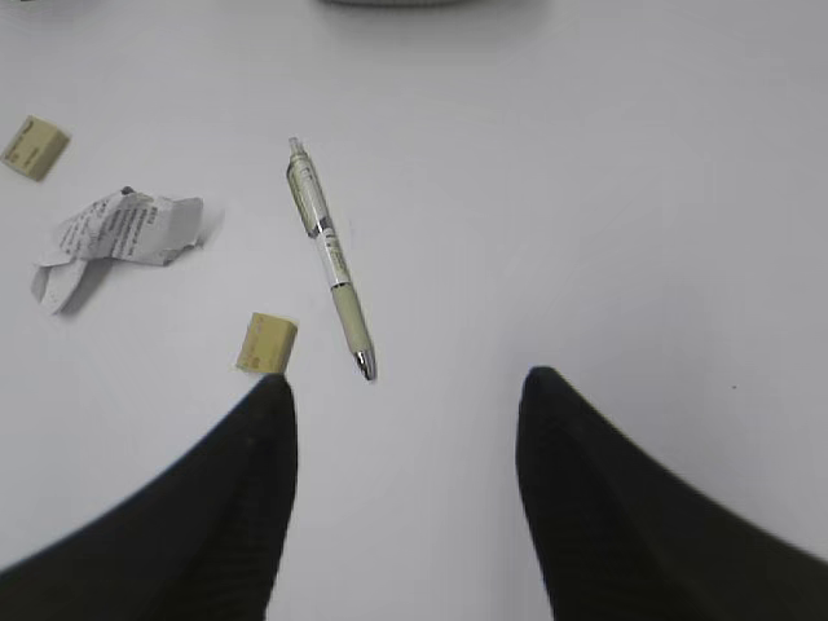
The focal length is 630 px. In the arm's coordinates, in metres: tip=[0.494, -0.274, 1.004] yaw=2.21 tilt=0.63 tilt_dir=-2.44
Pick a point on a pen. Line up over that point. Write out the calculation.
Pen: at (303, 180)
Going straight down, the gripper lands at: (421, 416)
Error right in the image: about -0.065 m
Error up in the image: about 0.132 m
Image right, in the arm's axes = (cos(yaw), sin(yaw)) = (cos(2.21), sin(2.21)) = (-0.597, 0.803)
Image up, in the arm's axes = (-sin(yaw), cos(yaw)) = (-0.803, -0.597)
Move = error right * image right + error up * image up = -0.065 * (-0.597, 0.803) + 0.132 * (-0.803, -0.597) = (-0.067, -0.131) m
Target = tip + move = (0.494, -0.274) + (-0.067, -0.131) = (0.427, -0.405) m
Length of the move = sqrt((-0.067)^2 + (-0.131)^2) = 0.147 m
Lined up before moving (within 0.02 m)? 0.147 >= 0.02, so no
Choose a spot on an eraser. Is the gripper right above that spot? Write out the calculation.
Eraser: at (39, 142)
Going straight down, the gripper lands at: (421, 416)
Error right in the image: about -0.215 m
Error up in the image: about 0.155 m
Image right, in the arm's axes = (cos(yaw), sin(yaw)) = (cos(2.21), sin(2.21)) = (-0.597, 0.803)
Image up, in the arm's axes = (-sin(yaw), cos(yaw)) = (-0.803, -0.597)
Move = error right * image right + error up * image up = -0.215 * (-0.597, 0.803) + 0.155 * (-0.803, -0.597) = (0.004, -0.265) m
Target = tip + move = (0.494, -0.274) + (0.004, -0.265) = (0.498, -0.539) m
Length of the move = sqrt(0.004^2 + (-0.265)^2) = 0.265 m
Lined up (within 0.02 m)? 0.265 >= 0.02, so no
